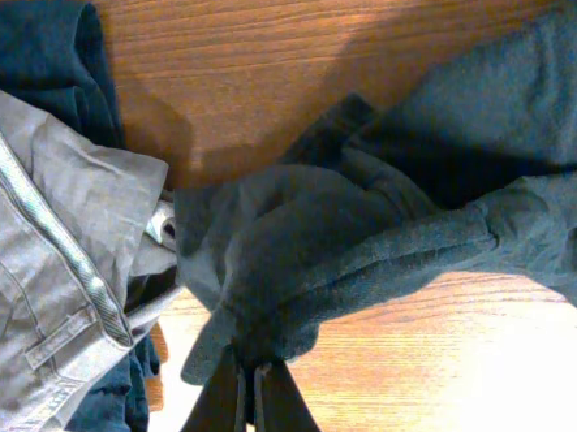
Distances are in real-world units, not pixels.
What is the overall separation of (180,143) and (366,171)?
12.1 cm

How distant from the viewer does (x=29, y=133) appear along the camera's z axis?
242 mm

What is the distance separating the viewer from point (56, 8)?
0.805 feet

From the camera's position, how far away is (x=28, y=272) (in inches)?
9.62

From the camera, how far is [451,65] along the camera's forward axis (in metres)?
0.23

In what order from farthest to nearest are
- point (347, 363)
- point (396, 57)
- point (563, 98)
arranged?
point (347, 363) > point (396, 57) > point (563, 98)

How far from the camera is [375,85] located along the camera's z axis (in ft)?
0.83

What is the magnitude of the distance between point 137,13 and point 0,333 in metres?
0.21

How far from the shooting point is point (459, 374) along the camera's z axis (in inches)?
11.31

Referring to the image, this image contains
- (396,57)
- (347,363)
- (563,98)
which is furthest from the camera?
(347,363)

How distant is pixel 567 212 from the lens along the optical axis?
0.762ft

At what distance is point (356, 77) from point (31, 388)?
260 mm

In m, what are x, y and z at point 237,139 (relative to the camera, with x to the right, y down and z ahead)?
(-0.033, -0.048, 0.268)

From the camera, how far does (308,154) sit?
25.7cm

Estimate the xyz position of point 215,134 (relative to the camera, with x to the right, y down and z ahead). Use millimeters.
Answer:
(-47, -52, 268)

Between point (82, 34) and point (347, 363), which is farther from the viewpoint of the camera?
point (347, 363)

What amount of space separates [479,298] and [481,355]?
40 mm

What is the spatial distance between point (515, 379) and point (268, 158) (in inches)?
8.42

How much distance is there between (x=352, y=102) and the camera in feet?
0.82

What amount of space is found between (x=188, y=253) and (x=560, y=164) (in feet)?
0.68

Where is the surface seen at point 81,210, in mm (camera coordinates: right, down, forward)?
(-126, -4, 248)

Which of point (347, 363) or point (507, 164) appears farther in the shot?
point (347, 363)
